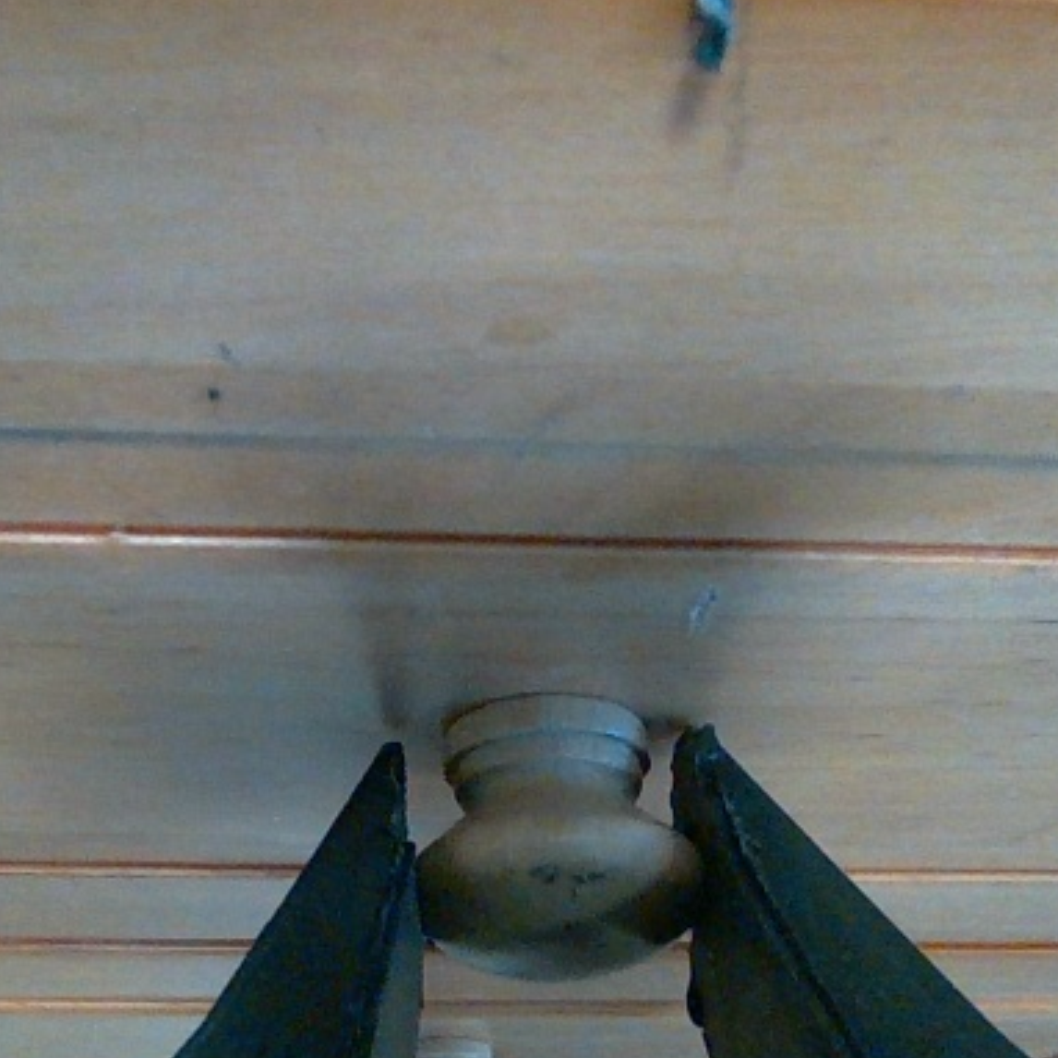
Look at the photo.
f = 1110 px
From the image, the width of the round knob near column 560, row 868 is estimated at 1.9 centimetres.
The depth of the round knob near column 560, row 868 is 8.2 centimetres.
